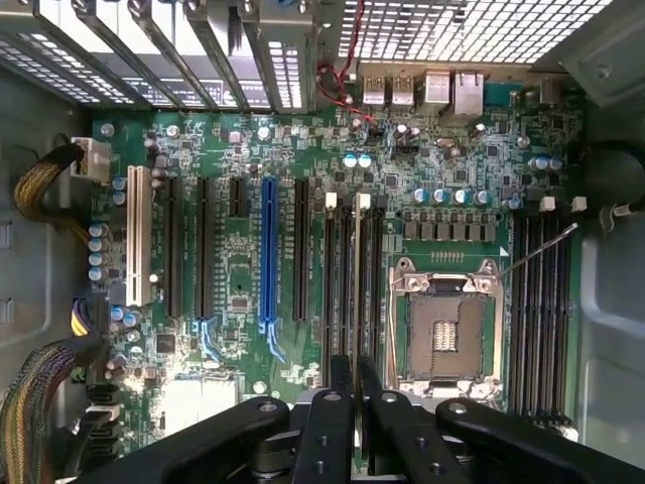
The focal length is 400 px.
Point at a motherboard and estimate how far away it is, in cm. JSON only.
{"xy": [265, 246], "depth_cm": 25.1}
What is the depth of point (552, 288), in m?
0.259
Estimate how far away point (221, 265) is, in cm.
25.7
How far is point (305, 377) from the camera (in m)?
0.260
